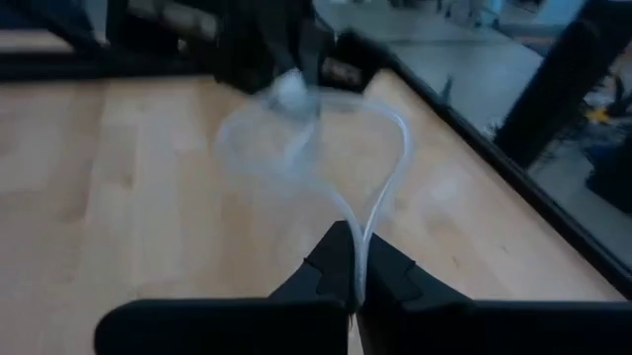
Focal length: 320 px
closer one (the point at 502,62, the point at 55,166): The point at 55,166
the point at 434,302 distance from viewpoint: 5.7 centimeters
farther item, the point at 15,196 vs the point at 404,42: The point at 404,42
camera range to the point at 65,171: 35.9 centimeters
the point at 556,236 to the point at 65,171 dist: 58.4 centimeters
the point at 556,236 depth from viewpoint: 39.0 centimeters
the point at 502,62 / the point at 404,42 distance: 99.7 centimeters
